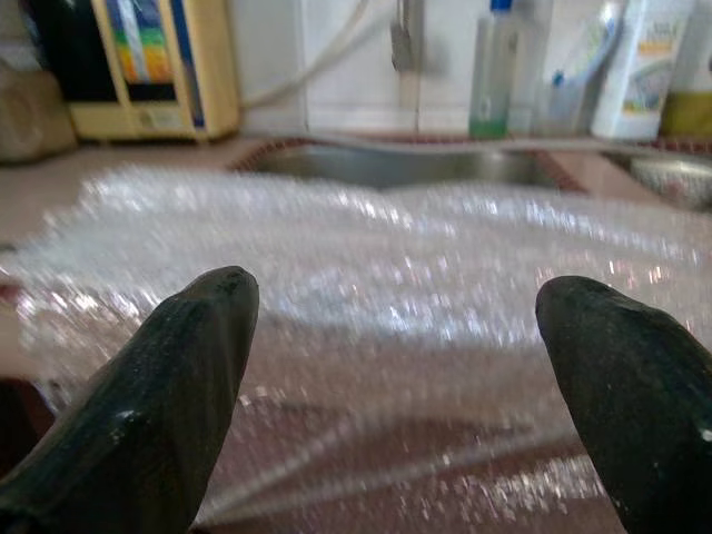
Which sits closer to the camera, the surface at (619, 438) or the surface at (523, 96), in this frame? -> the surface at (619, 438)
The surface at (199, 297) and the surface at (365, 36): distance? -> 72.4 cm
Distance, the surface at (619, 438) to the surface at (523, 96)? -> 74.0 cm
The surface at (458, 236) is how far from the camera? -> 30.1 cm
